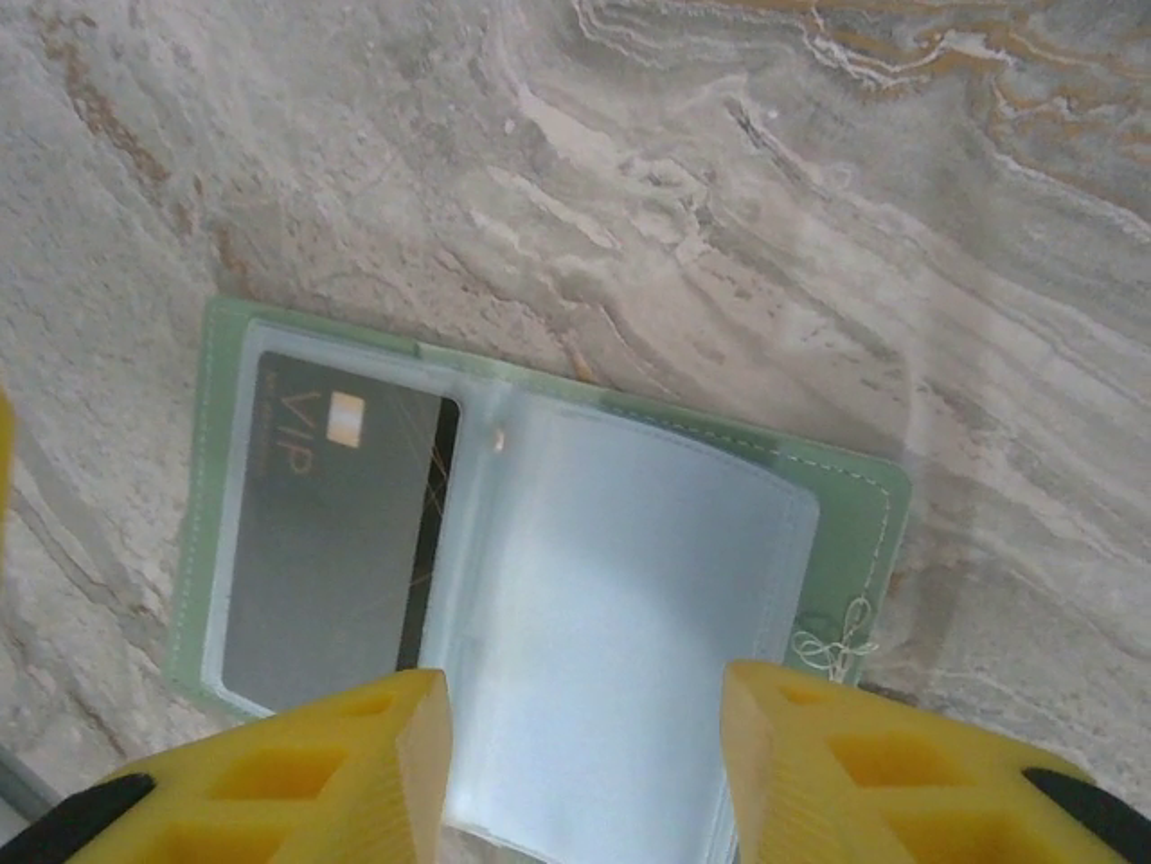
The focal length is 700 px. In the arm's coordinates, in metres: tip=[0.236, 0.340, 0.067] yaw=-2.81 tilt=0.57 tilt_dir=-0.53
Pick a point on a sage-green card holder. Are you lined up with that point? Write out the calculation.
Sage-green card holder: at (565, 544)
Spot straight below the gripper: (669, 618)
Offset right in the picture: about -0.021 m
Offset up in the picture: about 0.013 m
Picture right, in the arm's axes = (cos(yaw), sin(yaw)) = (cos(-2.81), sin(-2.81)) = (-0.946, -0.326)
Picture up, in the arm's axes = (-sin(yaw), cos(yaw)) = (0.326, -0.946)
Move = offset right * picture right + offset up * picture up = -0.021 * (-0.946, -0.326) + 0.013 * (0.326, -0.946) = (0.024, -0.005) m
Goal = tip + move = (0.236, 0.340) + (0.024, -0.005) = (0.260, 0.335) m
Distance to move = sqrt(0.024^2 + (-0.005)^2) = 0.025 m
Lined up (within 0.02 m)? 0.025 >= 0.02, so no
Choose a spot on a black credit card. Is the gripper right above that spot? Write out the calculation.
Black credit card: at (349, 450)
Spot straight below the gripper: (669, 618)
Offset right in the picture: about -0.071 m
Offset up in the picture: about 0.032 m
Picture right, in the arm's axes = (cos(yaw), sin(yaw)) = (cos(-2.81), sin(-2.81)) = (-0.946, -0.326)
Picture up, in the arm's axes = (-sin(yaw), cos(yaw)) = (0.326, -0.946)
Move = offset right * picture right + offset up * picture up = -0.071 * (-0.946, -0.326) + 0.032 * (0.326, -0.946) = (0.078, -0.007) m
Goal = tip + move = (0.236, 0.340) + (0.078, -0.007) = (0.314, 0.333) m
Distance to move = sqrt(0.078^2 + (-0.007)^2) = 0.078 m
Lined up (within 0.02 m)? 0.078 >= 0.02, so no
